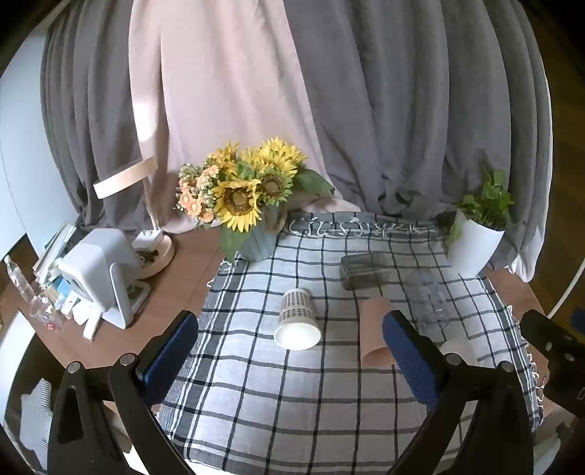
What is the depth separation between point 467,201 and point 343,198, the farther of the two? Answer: The gap is 12.0in.
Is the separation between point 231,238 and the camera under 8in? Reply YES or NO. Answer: NO
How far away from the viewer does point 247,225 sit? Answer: I'd estimate 15.1in.
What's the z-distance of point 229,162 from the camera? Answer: Depth: 14.4in.
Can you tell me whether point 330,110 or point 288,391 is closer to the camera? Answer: Point 288,391 sits closer.
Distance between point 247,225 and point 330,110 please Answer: Somewhere around 13.2in.
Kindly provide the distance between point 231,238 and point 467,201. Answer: It comes to 19.0in.
